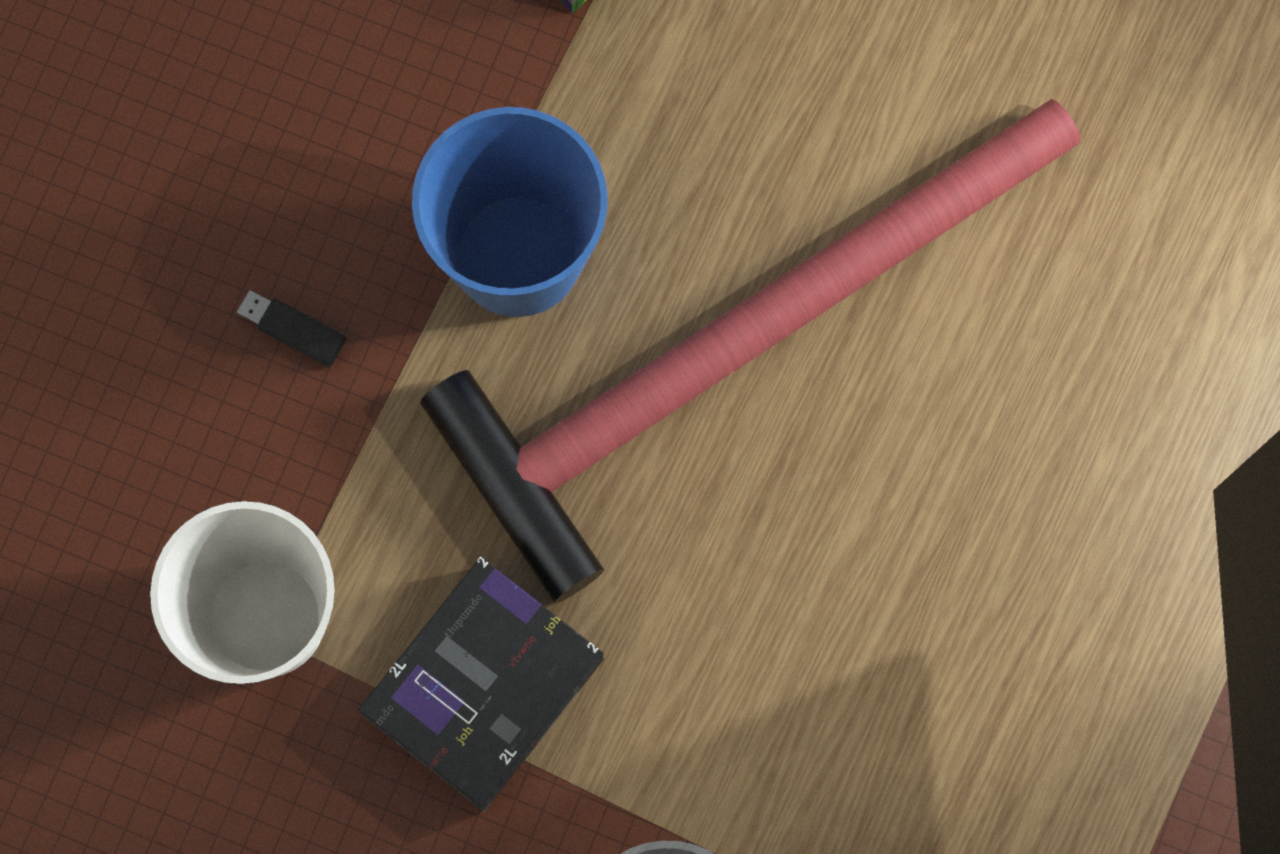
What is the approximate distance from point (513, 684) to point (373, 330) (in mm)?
182

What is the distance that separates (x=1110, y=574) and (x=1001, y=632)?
57mm

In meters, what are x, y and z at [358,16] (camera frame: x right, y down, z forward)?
(-0.133, -0.194, 1.336)

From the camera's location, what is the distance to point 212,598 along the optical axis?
1272 millimetres

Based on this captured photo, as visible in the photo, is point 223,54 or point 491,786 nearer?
point 491,786

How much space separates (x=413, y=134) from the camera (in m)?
1.324

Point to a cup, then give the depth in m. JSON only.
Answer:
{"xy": [242, 592], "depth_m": 1.275}

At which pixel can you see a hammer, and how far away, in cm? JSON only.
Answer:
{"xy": [714, 352], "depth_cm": 127.6}

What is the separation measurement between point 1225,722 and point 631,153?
37.6cm

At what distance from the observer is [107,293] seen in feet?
4.290

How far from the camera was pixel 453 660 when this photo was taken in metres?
1.245

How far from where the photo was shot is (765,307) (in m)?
1.281

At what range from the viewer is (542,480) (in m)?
1.266

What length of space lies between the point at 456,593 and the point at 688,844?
0.571 ft

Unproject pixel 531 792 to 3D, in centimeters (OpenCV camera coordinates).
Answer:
(-4.8, 16.3, 126.1)

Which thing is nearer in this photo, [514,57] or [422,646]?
[422,646]

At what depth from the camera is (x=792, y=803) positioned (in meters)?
1.260

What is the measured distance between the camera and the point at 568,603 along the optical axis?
1.278 meters
